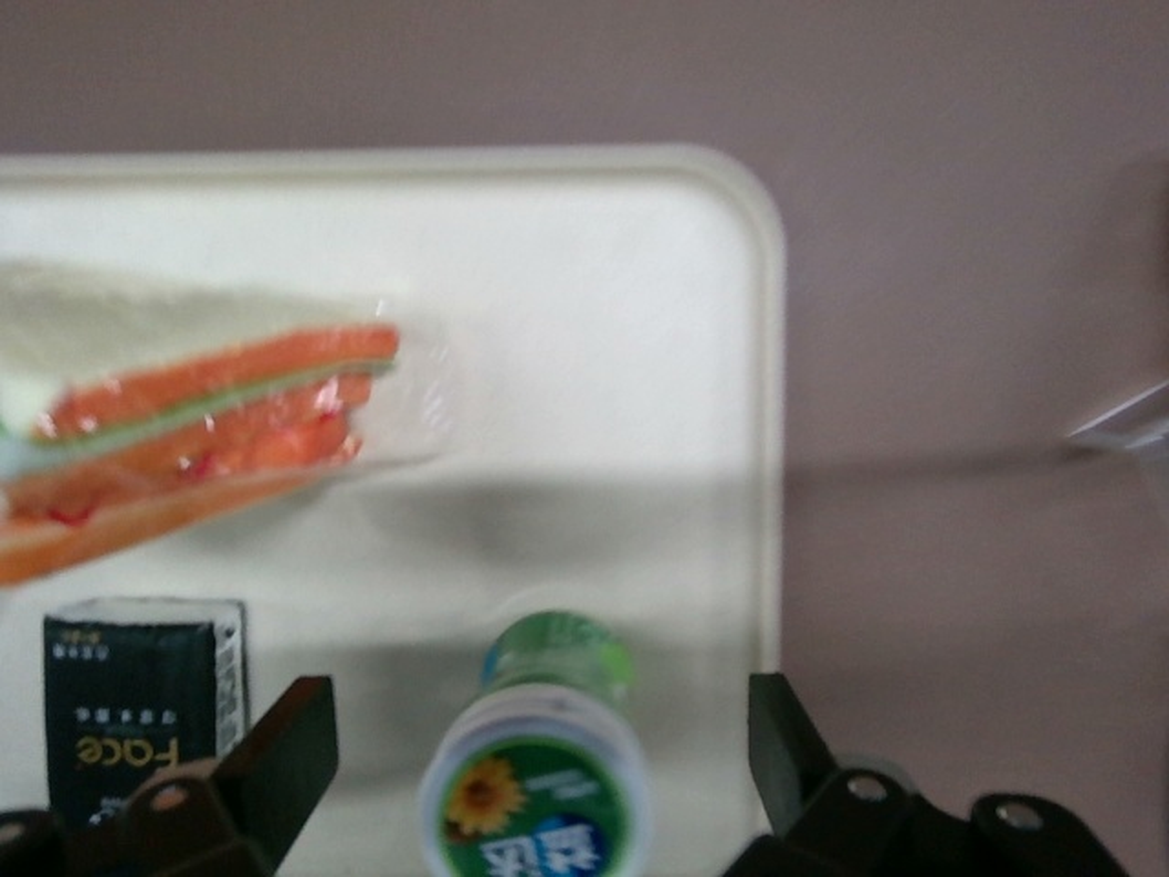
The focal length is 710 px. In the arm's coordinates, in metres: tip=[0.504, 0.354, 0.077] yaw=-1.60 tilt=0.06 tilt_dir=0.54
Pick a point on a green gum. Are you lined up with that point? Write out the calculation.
Green gum: at (545, 768)
Where the gripper would land: (574, 574)
Error right in the image ≈ -0.001 m
Error up in the image ≈ -0.022 m
Image right, in the arm's axes = (cos(yaw), sin(yaw)) = (cos(-1.60), sin(-1.60)) = (-0.029, -1.000)
Image up, in the arm's axes = (-sin(yaw), cos(yaw)) = (1.000, -0.029)
Move = error right × image right + error up × image up = -0.001 × (-0.029, -1.000) + (-0.022) × (1.000, -0.029) = (-0.022, 0.002) m
Target = tip + move = (0.504, 0.354) + (-0.022, 0.002) = (0.482, 0.356) m
Length of the move = √((-0.022)² + 0.002²) = 0.022 m
Lined up (within 0.02 m)? 0.022 ≥ 0.02, so no
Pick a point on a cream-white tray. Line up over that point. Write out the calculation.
Cream-white tray: at (605, 327)
Where the gripper would land: (574, 574)
Error right in the image ≈ 0.013 m
Error up in the image ≈ 0.084 m
Image right, in the arm's axes = (cos(yaw), sin(yaw)) = (cos(-1.60), sin(-1.60)) = (-0.029, -1.000)
Image up, in the arm's axes = (-sin(yaw), cos(yaw)) = (1.000, -0.029)
Move = error right × image right + error up × image up = 0.013 × (-0.029, -1.000) + 0.084 × (1.000, -0.029) = (0.084, -0.015) m
Target = tip + move = (0.504, 0.354) + (0.084, -0.015) = (0.588, 0.339) m
Length of the move = √(0.084² + (-0.015)²) = 0.085 m
Already lined up (within 0.02 m)? 0.085 ≥ 0.02, so no
